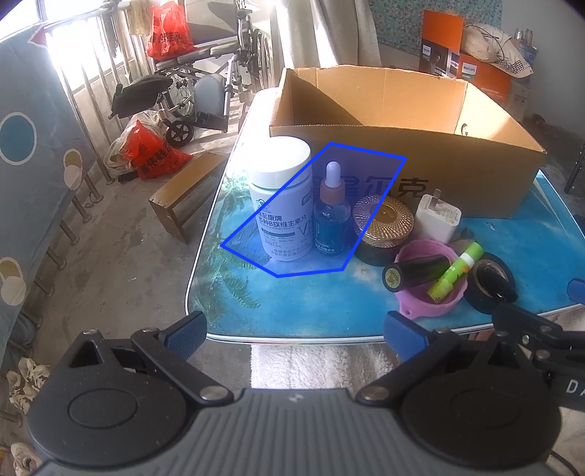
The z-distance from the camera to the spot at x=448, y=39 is 970 mm.
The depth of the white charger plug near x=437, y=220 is 233 mm.
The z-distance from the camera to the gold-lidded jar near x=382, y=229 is 232 mm.
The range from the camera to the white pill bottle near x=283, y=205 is 211 mm.
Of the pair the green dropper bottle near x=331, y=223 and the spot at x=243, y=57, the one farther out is the spot at x=243, y=57.
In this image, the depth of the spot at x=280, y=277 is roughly 261 mm.
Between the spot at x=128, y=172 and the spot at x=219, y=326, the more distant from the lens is the spot at x=128, y=172.
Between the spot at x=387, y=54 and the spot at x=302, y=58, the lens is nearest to the spot at x=302, y=58.
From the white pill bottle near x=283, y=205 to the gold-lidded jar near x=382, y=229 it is 90 mm.
